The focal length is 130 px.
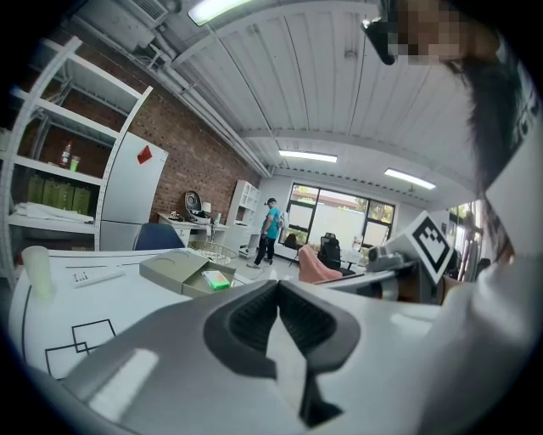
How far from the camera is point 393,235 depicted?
3227 mm

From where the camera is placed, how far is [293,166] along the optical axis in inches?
152.20

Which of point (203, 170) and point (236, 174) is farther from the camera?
point (236, 174)

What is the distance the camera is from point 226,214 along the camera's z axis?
3275mm

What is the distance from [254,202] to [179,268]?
3.570 metres

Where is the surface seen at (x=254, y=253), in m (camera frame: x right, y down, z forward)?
(-0.526, 0.975, 3.402)

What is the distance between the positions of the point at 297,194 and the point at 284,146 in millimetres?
1782

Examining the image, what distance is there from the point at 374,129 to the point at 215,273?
2.708 metres

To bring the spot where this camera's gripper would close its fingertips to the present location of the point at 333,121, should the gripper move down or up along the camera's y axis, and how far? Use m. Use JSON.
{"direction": "up", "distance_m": 1.654}

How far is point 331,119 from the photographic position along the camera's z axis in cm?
168.1

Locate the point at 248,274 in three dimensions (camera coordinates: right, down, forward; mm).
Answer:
(-490, 1072, 2265)

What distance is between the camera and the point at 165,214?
1.694 m

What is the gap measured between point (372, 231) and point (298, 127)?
383.0 centimetres

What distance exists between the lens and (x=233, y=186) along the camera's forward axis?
10.659ft

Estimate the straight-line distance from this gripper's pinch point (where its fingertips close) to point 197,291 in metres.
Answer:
0.374

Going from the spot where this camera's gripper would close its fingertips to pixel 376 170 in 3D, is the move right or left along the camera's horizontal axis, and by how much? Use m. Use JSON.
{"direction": "right", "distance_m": 2.518}

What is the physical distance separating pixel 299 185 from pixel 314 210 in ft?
3.301

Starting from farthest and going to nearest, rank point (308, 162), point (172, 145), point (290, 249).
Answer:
point (290, 249)
point (308, 162)
point (172, 145)

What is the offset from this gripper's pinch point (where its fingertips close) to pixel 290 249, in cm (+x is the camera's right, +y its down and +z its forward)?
(51.7, 95.0, 388.6)

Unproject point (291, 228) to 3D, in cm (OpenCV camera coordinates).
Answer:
(58.5, 34.3, 428.5)

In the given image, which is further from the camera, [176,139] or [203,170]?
[203,170]

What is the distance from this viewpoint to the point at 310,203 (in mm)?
4189

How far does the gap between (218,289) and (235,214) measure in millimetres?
2850

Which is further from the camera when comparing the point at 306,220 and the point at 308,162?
the point at 306,220

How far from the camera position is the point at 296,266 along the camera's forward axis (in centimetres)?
349.4

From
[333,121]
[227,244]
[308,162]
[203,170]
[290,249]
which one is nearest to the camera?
[333,121]

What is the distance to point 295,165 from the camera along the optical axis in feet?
12.330
